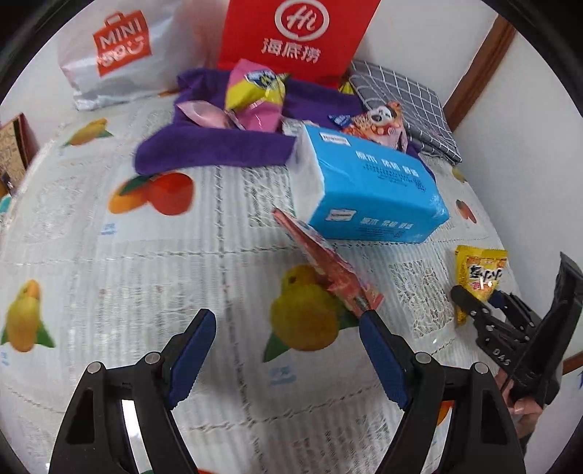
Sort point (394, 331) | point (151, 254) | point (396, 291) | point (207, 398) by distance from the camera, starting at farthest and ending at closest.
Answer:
point (396, 291), point (394, 331), point (151, 254), point (207, 398)

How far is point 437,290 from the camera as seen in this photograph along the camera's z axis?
0.664 feet

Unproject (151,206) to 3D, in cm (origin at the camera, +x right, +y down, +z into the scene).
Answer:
(-11.3, -3.8, 15.9)

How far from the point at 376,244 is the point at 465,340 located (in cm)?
16.2

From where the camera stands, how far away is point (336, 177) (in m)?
0.148

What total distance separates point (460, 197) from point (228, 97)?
0.452m

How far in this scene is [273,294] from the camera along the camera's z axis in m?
0.155

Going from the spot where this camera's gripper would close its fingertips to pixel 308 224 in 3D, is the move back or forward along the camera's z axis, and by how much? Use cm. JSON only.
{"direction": "forward", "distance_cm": 3.8}

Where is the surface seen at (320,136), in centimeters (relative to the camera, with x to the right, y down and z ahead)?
(2.7, -9.7, 16.8)

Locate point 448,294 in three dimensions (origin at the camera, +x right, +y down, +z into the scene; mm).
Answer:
(184, 47, 206)

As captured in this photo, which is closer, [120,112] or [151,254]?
[151,254]

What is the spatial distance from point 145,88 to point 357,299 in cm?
40.5

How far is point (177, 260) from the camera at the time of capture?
0.478 feet

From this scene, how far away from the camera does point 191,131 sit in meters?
0.163

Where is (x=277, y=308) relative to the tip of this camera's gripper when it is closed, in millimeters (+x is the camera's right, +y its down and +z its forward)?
(-7, 3, 20)

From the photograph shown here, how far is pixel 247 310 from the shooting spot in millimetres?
144

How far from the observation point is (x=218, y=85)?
265 mm

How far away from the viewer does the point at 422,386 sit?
0.055m

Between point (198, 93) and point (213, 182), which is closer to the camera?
point (213, 182)

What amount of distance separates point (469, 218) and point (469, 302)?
0.860 feet

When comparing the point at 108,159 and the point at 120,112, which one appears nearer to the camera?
the point at 108,159

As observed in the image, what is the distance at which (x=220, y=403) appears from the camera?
0.109 m

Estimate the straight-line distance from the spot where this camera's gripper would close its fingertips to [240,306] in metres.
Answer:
0.034

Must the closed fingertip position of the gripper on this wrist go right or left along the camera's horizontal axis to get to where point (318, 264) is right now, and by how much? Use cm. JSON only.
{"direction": "right", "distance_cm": 2.1}

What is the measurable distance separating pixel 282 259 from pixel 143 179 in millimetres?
148

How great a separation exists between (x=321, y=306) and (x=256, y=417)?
0.091 m

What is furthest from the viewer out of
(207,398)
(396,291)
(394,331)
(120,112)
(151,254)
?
(120,112)
